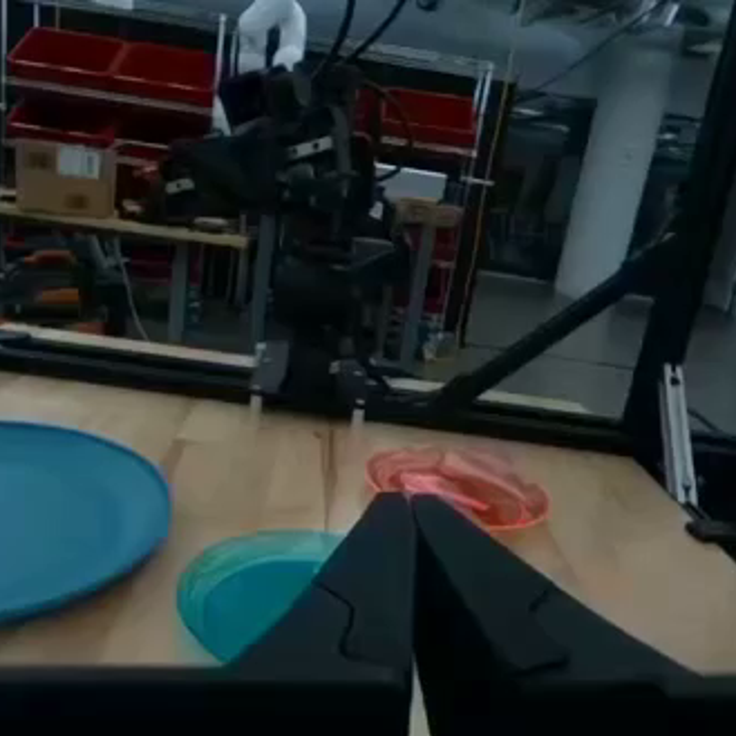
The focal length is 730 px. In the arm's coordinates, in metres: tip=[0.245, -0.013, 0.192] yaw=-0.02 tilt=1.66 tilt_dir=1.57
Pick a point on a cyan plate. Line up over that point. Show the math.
Cyan plate: pixel (258, 587)
Spot straight below the gripper: below the picture
Gap right in the picture ≈ -0.040 m
Gap up in the picture ≈ 0.296 m
Picture right, in the arm's axes = (cos(yaw), sin(yaw)) = (cos(-0.02), sin(-0.02)) = (1.000, -0.020)
Picture up, in the arm's axes = (-sin(yaw), cos(yaw)) = (0.020, 1.000)
Move = gap right × picture right + gap up × picture up = -0.040 × (1.000, -0.020) + 0.296 × (0.020, 1.000) = (-0.034, 0.297) m
Target = tip + move = (0.245, -0.013) + (-0.034, 0.297) = (0.211, 0.284) m
Length of the move = √((-0.034)² + 0.297²) = 0.299 m
Lined up before moving (within 0.02 m)? 0.299 ≥ 0.02, so no
